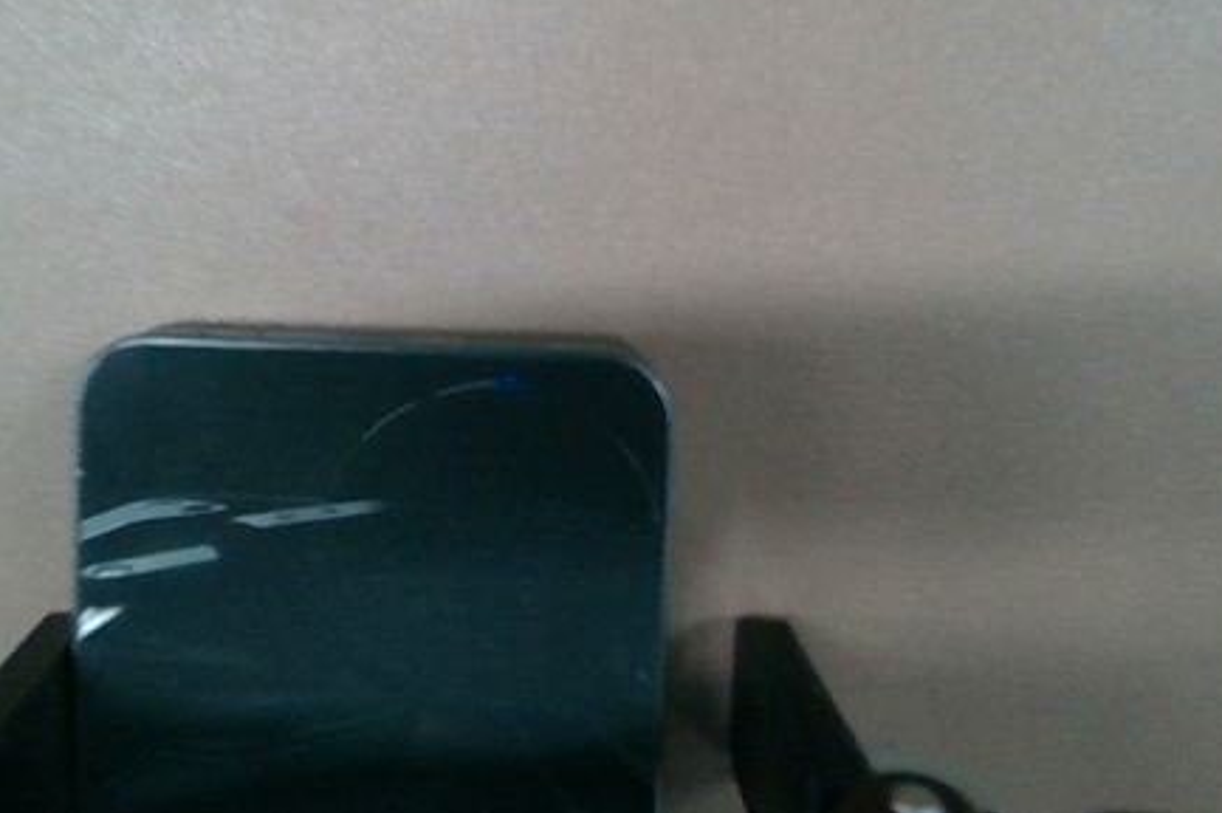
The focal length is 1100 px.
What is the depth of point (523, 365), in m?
0.13
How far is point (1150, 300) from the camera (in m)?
0.14
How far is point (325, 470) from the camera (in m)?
0.13
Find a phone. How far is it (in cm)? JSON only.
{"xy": [371, 613], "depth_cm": 13.1}
